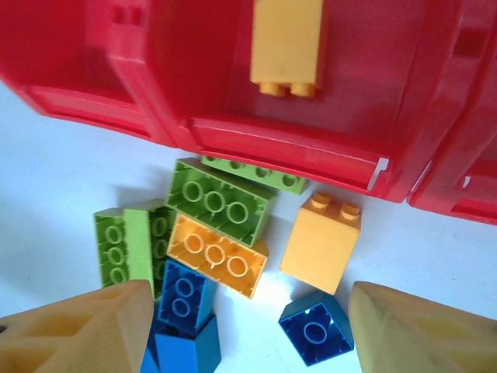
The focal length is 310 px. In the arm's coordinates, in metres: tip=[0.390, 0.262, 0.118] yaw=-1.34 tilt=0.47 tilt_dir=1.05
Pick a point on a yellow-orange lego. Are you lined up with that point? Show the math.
Yellow-orange lego: pixel (327, 228)
Going straight down, the gripper lands at: (297, 232)
Offset right in the image: about 0.014 m
Offset up in the image: about 0.004 m
Image right, in the arm's axes = (cos(yaw), sin(yaw)) = (cos(-1.34), sin(-1.34)) = (0.229, -0.973)
Image up, in the arm's axes = (-sin(yaw), cos(yaw)) = (0.973, 0.229)
Move = offset right * image right + offset up * image up = 0.014 * (0.229, -0.973) + 0.004 * (0.973, 0.229) = (0.007, -0.013) m
Goal = tip + move = (0.390, 0.262) + (0.007, -0.013) = (0.397, 0.249) m
Distance to move = sqrt(0.007^2 + (-0.013)^2) = 0.015 m
Lined up (within 0.02 m)? 0.015 < 0.02, so yes
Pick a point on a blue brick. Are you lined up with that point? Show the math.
Blue brick: pixel (314, 322)
Going straight down, the gripper lands at: (297, 232)
Offset right in the image: about 0.009 m
Offset up in the image: about -0.054 m
Image right, in the arm's axes = (cos(yaw), sin(yaw)) = (cos(-1.34), sin(-1.34)) = (0.229, -0.973)
Image up, in the arm's axes = (-sin(yaw), cos(yaw)) = (0.973, 0.229)
Move = offset right * image right + offset up * image up = 0.009 * (0.229, -0.973) + (-0.054) * (0.973, 0.229) = (-0.050, -0.021) m
Goal = tip + move = (0.390, 0.262) + (-0.050, -0.021) = (0.340, 0.241) m
Distance to move = sqrt((-0.050)^2 + (-0.021)^2) = 0.054 m
Lined up (within 0.02 m)? 0.054 >= 0.02, so no
